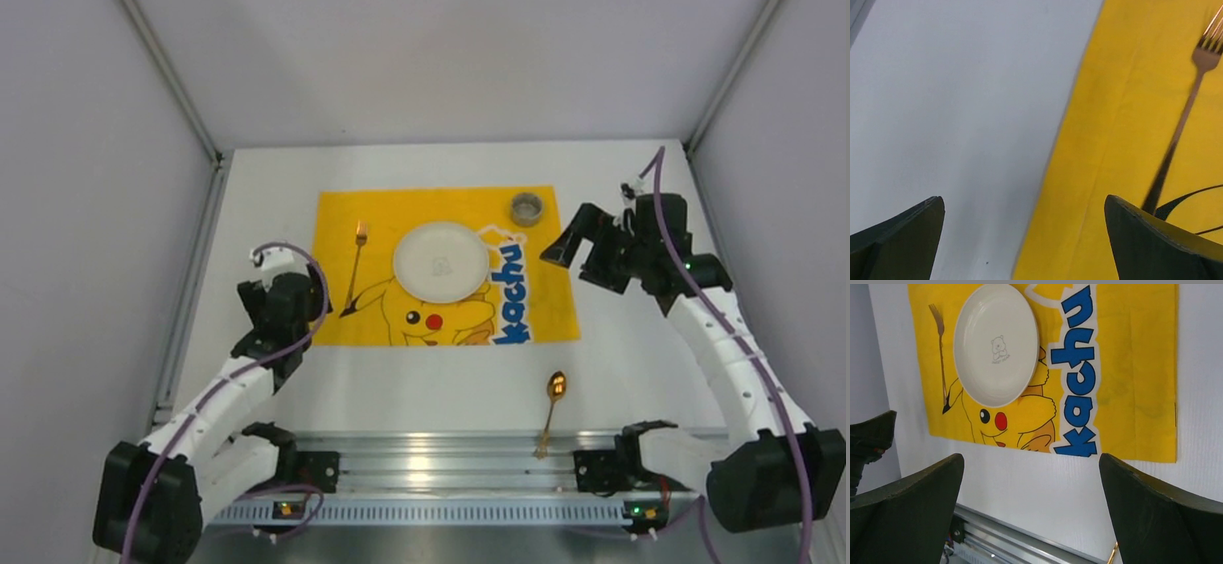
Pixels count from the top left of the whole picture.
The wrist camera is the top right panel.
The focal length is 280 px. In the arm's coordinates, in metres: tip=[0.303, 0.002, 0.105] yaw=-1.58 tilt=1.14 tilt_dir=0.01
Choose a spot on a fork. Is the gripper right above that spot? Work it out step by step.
Fork: at (1190, 103)
Where the gripper would land: (1028, 218)
Error right in the picture ≈ 0.145 m
Error up in the picture ≈ 0.099 m
Picture right, in the arm's axes = (cos(yaw), sin(yaw)) = (cos(-1.58), sin(-1.58)) = (-0.009, -1.000)
Picture up, in the arm's axes = (-sin(yaw), cos(yaw)) = (1.000, -0.009)
Move = error right · picture right + error up · picture up = 0.145 · (-0.009, -1.000) + 0.099 · (1.000, -0.009) = (0.098, -0.146) m
New position = tip + move = (0.303, 0.002) + (0.098, -0.146) = (0.401, -0.144) m
Distance to move = √(0.098² + (-0.146)²) = 0.176 m
Lined up (within 0.02 m)? 0.176 ≥ 0.02, so no
